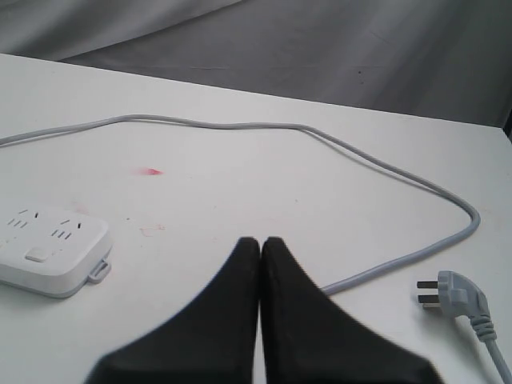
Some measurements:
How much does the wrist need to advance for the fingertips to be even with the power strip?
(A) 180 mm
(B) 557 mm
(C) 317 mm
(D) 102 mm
A
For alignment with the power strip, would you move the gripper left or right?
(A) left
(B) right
A
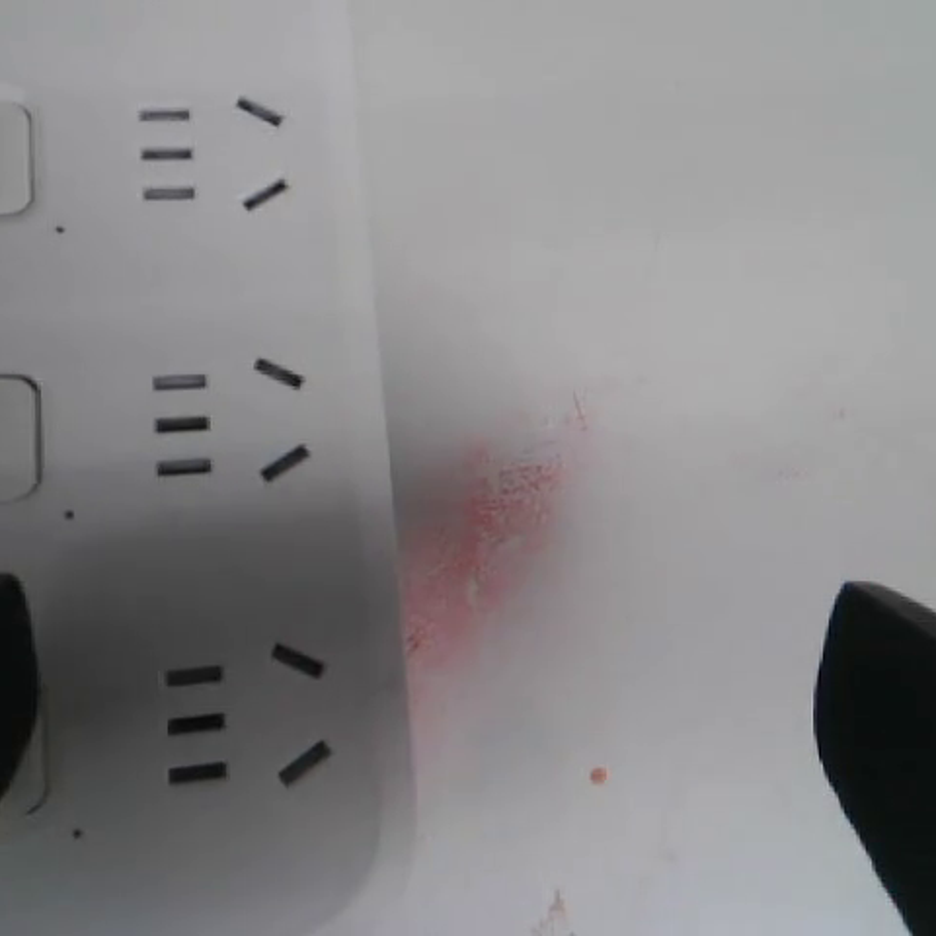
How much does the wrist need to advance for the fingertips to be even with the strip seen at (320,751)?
12 mm
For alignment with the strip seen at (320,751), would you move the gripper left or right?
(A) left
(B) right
A
